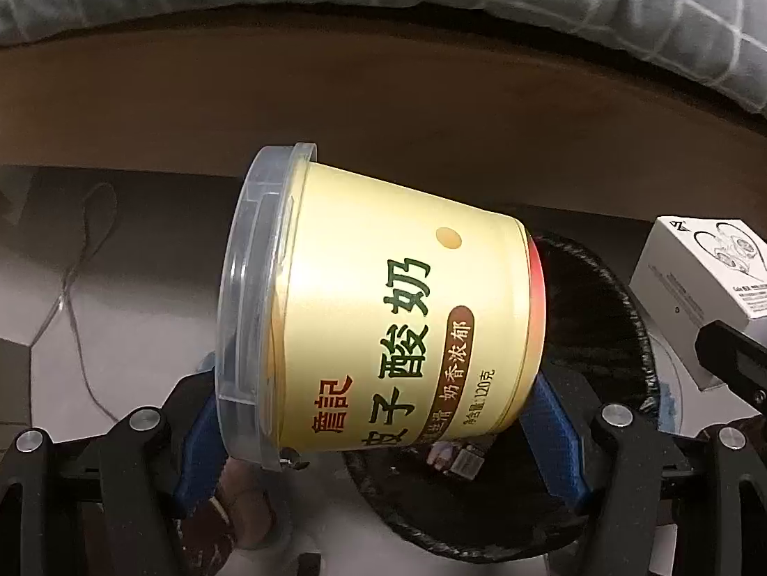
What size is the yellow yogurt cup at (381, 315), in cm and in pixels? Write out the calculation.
Real span ≈ 6.1 cm
Edges: (381, 180), (381, 447)
Apparent span = 447 − 180 = 267 px
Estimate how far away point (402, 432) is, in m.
0.09
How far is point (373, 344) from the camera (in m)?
0.08
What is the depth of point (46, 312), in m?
0.51
